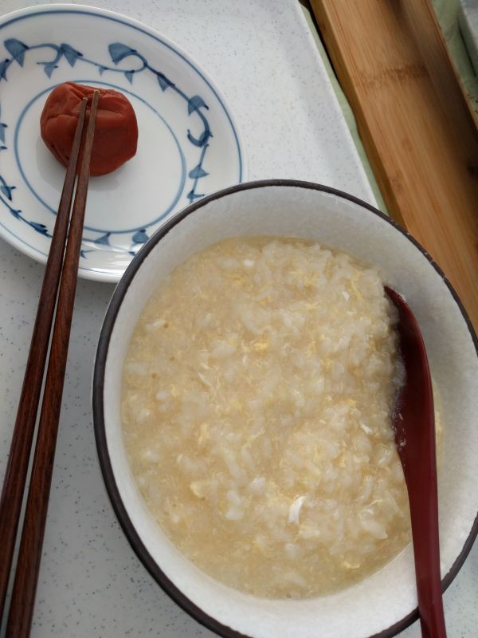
In reality, the egg drop porridge at [271, 416] is 0.12 metres wide.
The span of the red pickled plum at [106, 127] from edge to edge is 0.04 metres.
